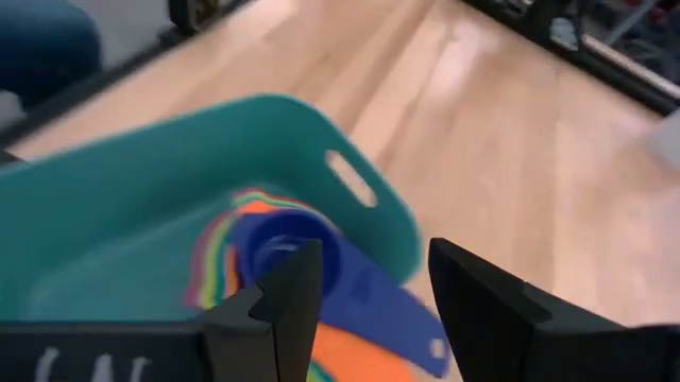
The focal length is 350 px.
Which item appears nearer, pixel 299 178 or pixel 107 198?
pixel 107 198

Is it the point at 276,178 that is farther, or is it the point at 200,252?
the point at 276,178

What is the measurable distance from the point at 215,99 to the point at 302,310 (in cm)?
27.5

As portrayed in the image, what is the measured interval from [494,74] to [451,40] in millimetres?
81

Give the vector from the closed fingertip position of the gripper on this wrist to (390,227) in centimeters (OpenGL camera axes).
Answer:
(2.0, -0.3, -10.6)

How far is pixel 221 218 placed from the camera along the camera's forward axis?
18.0 centimetres

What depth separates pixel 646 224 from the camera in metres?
0.41

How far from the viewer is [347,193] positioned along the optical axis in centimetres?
23.8

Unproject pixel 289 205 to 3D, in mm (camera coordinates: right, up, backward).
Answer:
(-28, -7, -190)

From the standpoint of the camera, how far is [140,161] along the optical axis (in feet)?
0.63

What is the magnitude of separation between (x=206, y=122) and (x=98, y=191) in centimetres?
6.9

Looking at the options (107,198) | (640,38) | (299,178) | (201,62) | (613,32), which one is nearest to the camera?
(107,198)

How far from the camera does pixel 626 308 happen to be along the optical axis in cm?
32.5

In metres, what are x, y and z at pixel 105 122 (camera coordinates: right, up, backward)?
(-0.179, 0.054, -0.260)

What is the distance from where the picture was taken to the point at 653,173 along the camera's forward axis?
1.580ft

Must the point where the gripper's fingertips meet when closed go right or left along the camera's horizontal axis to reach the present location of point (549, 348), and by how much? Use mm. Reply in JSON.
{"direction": "right", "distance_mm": 22}

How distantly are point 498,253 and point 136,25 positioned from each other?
400 mm

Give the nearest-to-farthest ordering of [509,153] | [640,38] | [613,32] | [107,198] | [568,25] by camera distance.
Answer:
[107,198]
[509,153]
[568,25]
[613,32]
[640,38]

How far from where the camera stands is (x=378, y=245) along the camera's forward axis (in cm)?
22.3

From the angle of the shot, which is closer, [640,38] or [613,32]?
[613,32]

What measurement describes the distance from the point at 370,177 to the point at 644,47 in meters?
4.06

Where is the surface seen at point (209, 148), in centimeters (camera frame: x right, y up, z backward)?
(-8.4, 2.9, -21.9)

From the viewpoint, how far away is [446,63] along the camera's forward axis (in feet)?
1.53

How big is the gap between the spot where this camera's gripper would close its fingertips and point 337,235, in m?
0.08

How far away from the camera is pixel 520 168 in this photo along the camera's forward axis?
392 mm

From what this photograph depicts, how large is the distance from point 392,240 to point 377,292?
45mm

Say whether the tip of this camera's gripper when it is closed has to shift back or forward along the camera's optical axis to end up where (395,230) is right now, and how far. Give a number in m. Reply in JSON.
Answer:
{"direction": "forward", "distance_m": 0.103}
